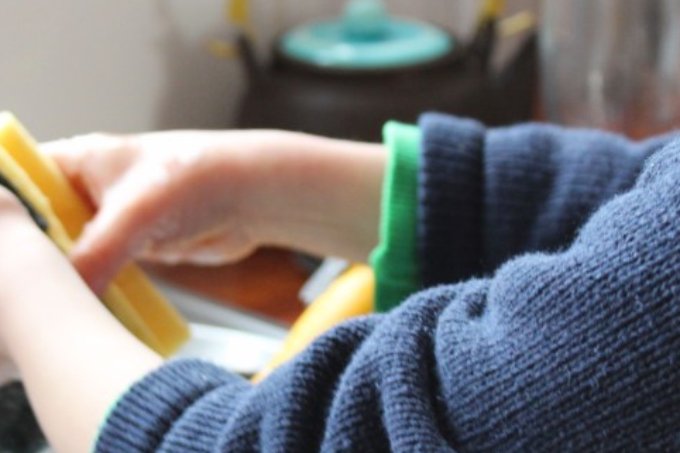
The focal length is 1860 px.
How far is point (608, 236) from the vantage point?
0.62m

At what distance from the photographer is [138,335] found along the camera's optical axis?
0.90m

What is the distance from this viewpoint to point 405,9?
1.51m

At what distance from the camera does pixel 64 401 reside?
0.73m

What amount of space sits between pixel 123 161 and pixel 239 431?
0.97 ft

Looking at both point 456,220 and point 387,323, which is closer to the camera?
point 387,323

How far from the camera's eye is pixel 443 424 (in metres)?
0.63

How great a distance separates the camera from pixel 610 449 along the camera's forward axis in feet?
1.96

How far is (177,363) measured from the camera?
720 mm

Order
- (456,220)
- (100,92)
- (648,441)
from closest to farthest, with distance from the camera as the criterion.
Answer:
(648,441) → (456,220) → (100,92)

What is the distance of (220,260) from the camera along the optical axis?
0.98 m

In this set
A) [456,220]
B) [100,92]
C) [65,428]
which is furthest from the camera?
[100,92]

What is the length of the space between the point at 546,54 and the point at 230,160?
56cm

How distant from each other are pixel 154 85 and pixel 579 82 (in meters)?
0.33

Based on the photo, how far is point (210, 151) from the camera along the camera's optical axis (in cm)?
93

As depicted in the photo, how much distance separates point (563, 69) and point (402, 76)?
18cm

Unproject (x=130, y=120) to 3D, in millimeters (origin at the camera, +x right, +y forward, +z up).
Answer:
(-148, 1315, 75)

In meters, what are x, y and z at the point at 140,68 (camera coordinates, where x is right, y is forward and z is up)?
(-0.14, 1.31, 0.11)

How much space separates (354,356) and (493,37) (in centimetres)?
73

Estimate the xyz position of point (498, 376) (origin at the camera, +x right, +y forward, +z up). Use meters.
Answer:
(0.05, 0.62, -0.05)

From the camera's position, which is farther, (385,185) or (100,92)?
(100,92)

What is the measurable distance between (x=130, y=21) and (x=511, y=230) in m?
0.47

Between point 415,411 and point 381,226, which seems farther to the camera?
point 381,226
